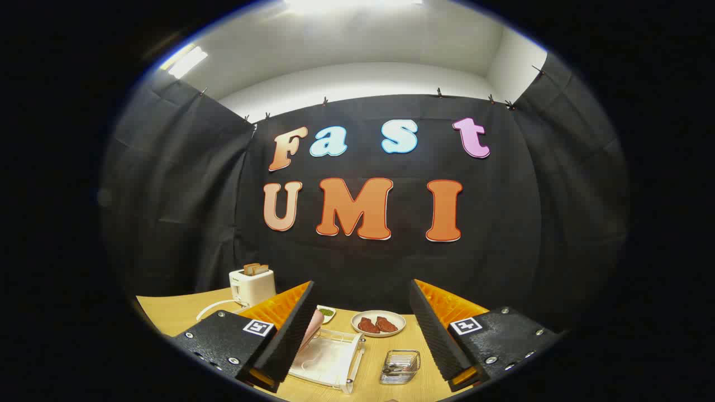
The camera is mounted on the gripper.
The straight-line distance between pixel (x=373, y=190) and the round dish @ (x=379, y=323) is 0.61 metres.
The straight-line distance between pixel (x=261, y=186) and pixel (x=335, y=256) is 0.68 metres.
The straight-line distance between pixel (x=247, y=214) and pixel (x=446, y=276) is 1.16 metres.
